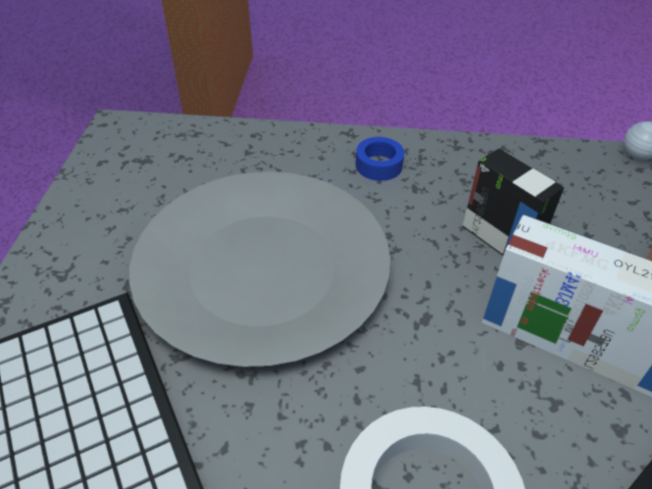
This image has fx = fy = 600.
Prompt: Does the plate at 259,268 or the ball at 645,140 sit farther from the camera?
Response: The ball

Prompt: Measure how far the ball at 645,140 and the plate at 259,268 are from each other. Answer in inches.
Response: 16.2 inches

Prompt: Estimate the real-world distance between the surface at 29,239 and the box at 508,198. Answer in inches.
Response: 16.8 inches

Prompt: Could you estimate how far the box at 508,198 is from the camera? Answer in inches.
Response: 19.7 inches

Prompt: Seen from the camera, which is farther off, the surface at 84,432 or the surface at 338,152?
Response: The surface at 338,152

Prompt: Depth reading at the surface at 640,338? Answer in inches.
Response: 16.4 inches

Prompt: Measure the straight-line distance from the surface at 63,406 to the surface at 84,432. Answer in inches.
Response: 1.1 inches

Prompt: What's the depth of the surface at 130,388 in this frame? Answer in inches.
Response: 16.8 inches

